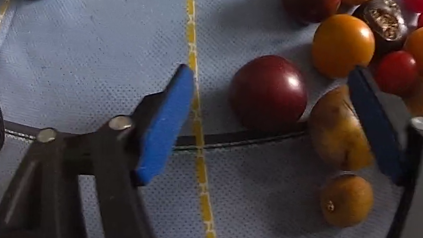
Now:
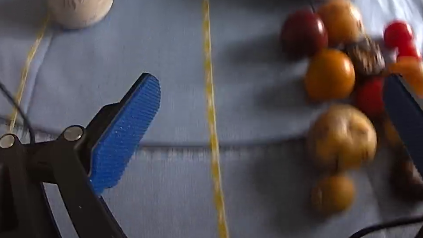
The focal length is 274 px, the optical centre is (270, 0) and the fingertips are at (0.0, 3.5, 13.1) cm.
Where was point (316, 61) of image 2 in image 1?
[325, 25]
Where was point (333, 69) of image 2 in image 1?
[347, 34]
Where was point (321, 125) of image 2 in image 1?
[328, 111]
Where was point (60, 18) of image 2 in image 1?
out of view
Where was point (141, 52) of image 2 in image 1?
[113, 19]
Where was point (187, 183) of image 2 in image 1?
[166, 183]
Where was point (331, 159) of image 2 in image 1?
[341, 153]
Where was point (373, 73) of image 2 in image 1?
[395, 38]
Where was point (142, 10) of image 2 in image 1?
out of view
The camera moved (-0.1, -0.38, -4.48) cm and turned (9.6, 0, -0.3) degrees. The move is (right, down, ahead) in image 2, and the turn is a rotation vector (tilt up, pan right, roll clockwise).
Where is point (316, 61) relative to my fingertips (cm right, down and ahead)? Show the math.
Same point in image 1: (325, 25)
Lens distortion: too large to triangulate
Depth ~ 19.3 cm
Right of the camera = (x - centre x) * depth / focal length = (316 - 270) * 19.3 / 274 = 3.2 cm
Down from the camera = (y - centre y) * depth / focal length = (61 - 0) * 19.3 / 274 = 4.3 cm
Offset = (right, down, depth) - fingertips = (3.2, 4.3, 19.3) - (0.0, 3.5, 13.1) = (3.2, 0.8, 6.2) cm
Would closing now pinch that exact spot? no
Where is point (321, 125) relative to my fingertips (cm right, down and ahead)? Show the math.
Same point in image 1: (328, 111)
Lens distortion: too large to triangulate
Depth ~ 15.6 cm
Right of the camera ~ 3.2 cm
Down from the camera ~ 7.8 cm
Offset = (right, down, depth) - fingertips = (3.2, 7.8, 15.6) - (0.0, 3.5, 13.1) = (3.2, 4.3, 2.5) cm
Would closing now pinch that exact spot? no
